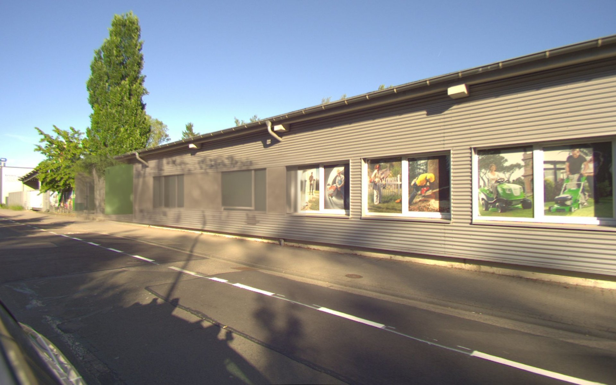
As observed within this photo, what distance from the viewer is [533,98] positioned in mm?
5690

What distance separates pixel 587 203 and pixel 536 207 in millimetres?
683

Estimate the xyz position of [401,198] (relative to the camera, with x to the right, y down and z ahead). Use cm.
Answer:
(230, 16, 748)

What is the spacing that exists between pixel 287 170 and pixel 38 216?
125 ft

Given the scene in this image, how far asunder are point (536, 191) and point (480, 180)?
0.95 meters

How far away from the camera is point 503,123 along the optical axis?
5981 mm

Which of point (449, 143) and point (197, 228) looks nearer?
point (449, 143)

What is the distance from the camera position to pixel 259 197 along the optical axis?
10.8 m

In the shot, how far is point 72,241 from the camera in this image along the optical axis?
12.7 m

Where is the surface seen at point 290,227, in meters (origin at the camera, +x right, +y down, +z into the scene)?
(-0.38, 1.04, 9.52)

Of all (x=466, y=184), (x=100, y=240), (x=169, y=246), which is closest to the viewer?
(x=466, y=184)

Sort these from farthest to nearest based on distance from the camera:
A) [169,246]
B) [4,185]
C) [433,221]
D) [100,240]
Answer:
[4,185] > [100,240] > [169,246] > [433,221]

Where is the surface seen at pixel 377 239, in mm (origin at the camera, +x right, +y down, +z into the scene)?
(1767, 1126, 7668)

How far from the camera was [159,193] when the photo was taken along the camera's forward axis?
1625cm

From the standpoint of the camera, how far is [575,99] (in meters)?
5.30

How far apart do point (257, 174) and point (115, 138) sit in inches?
627

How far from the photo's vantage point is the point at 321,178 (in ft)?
29.6

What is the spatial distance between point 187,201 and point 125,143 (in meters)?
11.9

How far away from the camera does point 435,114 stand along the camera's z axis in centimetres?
680

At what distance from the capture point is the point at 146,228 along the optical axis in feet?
53.3

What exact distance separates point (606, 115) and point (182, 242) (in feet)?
39.1

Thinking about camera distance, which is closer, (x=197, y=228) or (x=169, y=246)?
(x=169, y=246)
